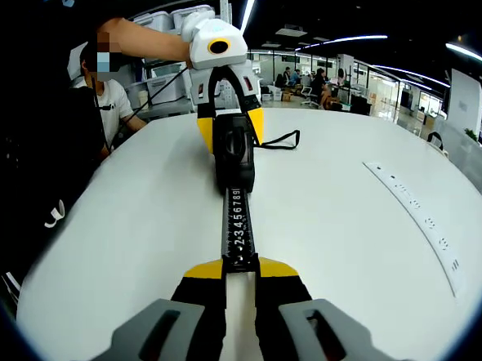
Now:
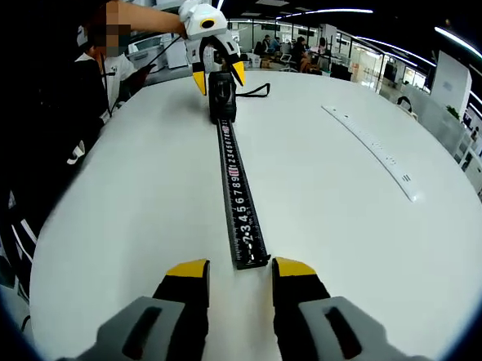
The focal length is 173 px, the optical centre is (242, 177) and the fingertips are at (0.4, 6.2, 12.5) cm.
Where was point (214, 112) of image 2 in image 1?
[221, 179]
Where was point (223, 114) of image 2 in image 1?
[236, 179]
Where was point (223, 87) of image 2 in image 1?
[233, 140]
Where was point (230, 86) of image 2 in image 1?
[245, 138]
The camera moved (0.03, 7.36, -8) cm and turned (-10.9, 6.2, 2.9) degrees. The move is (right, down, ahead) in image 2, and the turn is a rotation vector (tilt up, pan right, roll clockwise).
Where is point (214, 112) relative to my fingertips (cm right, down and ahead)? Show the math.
Match in image 1: (221, 179)
Lens distortion: too large to triangulate
Estimated depth ≈ 27.3 cm
Right of the camera ≈ -4.6 cm
Down from the camera ≈ -10.9 cm
From the fingertips = (right, down, depth) - fingertips = (-4.6, -10.9, 27.3) - (0.4, 6.2, 12.5) = (-5.0, -17.1, 14.8) cm
Between the fingers? no
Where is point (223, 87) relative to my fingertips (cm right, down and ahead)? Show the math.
Match in image 1: (233, 140)
Lens distortion: too large to triangulate
Estimated depth ≈ 25.1 cm
Right of the camera ≈ -3.0 cm
Down from the camera ≈ -14.5 cm
From the fingertips = (right, down, depth) - fingertips = (-3.0, -14.5, 25.1) - (0.4, 6.2, 12.5) = (-3.4, -20.7, 12.6) cm
Between the fingers? no
